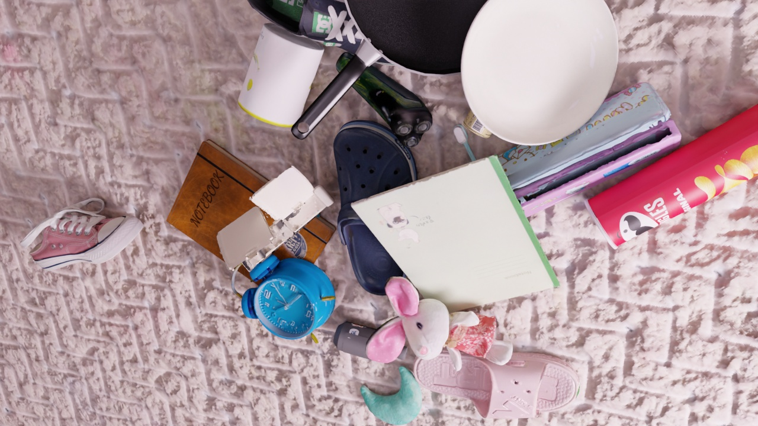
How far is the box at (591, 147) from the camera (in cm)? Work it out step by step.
Edge pixels: (511, 184), (670, 110)
Real size across the view ≈ 20.7 cm
Size in pixels = √((670 - 511)² + (184 - 110)²) = 175 px
Focal length ≈ 540 px
Depth = focal length · real size / size in pixels = 540 · 20.7 / 175 = 63.9 cm
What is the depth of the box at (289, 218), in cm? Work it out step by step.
Edge pixels: (226, 265), (321, 186)
Real size across the view ≈ 15.6 cm
Size in pixels = √((321 - 226)² + (265 - 186)²) = 124 px
Depth = focal length · real size / size in pixels = 540 · 15.6 / 124 = 67.9 cm
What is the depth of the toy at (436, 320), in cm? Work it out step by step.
Edge pixels: (384, 324), (508, 361)
Real size across the view ≈ 17.8 cm
Size in pixels = √((508 - 384)² + (361 - 324)²) = 129 px
Depth = focal length · real size / size in pixels = 540 · 17.8 / 129 = 74.5 cm
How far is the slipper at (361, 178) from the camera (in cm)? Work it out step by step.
Edge pixels: (372, 121), (380, 295)
Real size across the view ≈ 23.2 cm
Size in pixels = √((380 - 372)² + (295 - 121)²) = 174 px
Depth = focal length · real size / size in pixels = 540 · 23.2 / 174 = 72.0 cm
